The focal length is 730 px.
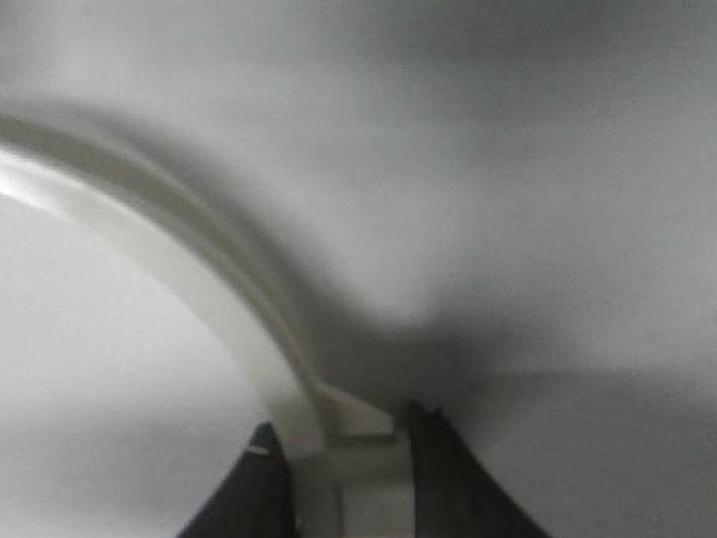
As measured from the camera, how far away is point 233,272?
102 millimetres

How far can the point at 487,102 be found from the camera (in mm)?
108

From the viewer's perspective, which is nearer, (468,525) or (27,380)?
(468,525)

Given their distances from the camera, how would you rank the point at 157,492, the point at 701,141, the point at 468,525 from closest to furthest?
the point at 468,525, the point at 701,141, the point at 157,492

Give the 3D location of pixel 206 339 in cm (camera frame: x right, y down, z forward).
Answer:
(-2.5, 1.2, 12.1)

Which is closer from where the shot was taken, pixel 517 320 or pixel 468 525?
pixel 468 525

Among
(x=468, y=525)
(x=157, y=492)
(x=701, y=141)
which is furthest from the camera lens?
(x=157, y=492)

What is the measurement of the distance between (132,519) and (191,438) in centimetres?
2.0

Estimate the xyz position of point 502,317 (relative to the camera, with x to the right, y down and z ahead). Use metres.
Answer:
(0.023, 0.008, 0.117)

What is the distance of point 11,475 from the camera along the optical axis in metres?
0.131

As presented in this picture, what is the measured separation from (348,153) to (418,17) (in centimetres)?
2.2

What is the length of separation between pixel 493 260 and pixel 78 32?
0.071 meters

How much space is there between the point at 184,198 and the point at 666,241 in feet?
0.240

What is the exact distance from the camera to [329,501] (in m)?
0.105

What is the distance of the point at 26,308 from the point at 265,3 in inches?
2.50

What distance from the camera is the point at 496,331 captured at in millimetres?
118

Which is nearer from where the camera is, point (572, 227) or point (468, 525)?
point (468, 525)

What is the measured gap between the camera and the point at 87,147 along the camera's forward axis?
10.5cm

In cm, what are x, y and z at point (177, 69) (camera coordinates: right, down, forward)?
(-2.7, -3.0, 11.0)

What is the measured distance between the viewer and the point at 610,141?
0.109 metres

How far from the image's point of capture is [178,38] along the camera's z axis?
0.357 feet

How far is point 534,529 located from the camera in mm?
81

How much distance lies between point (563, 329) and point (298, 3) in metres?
0.064
